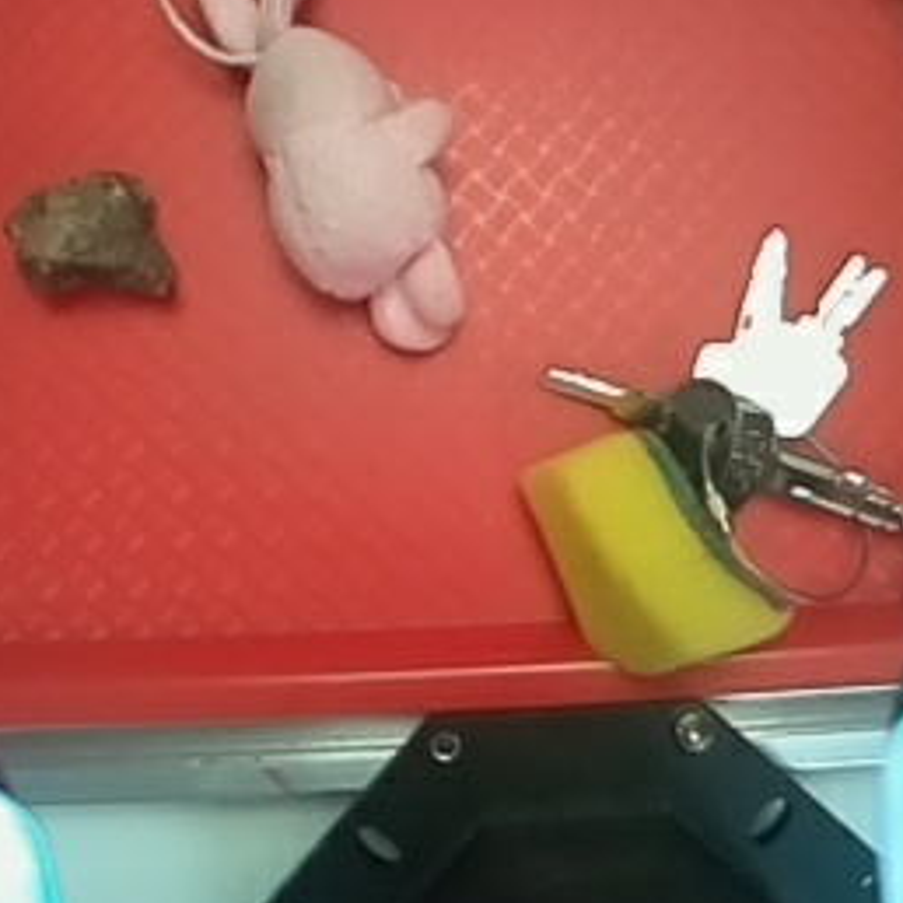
Question: If you stood behind the lens, would the brown rock be on your right compared to the yellow sponge?
Answer: No.

Question: If this photo were rotated 180 degrees, would the pink plush bunny end up to the left or right of the brown rock?
Answer: Left.

Question: After a 180-degree roll of the camera about its lens axis, is the pink plush bunny pictured to the left or right of the yellow sponge?
Answer: Right.

